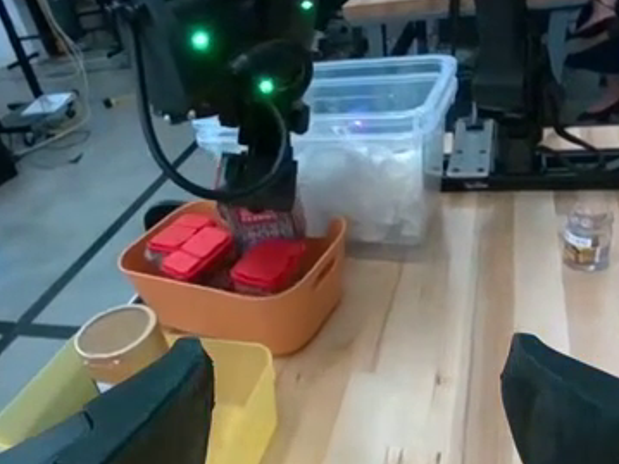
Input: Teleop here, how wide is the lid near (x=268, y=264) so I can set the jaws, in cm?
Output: It measures about 5.6 cm.
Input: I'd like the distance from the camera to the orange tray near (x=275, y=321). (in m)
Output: It's about 0.506 m away.
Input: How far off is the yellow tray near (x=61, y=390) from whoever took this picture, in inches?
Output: Depth: 18.3 in.
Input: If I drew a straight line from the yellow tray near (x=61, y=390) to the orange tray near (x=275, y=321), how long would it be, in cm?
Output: It comes to 18.9 cm.
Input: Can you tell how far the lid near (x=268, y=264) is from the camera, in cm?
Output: It's about 50.5 cm away.
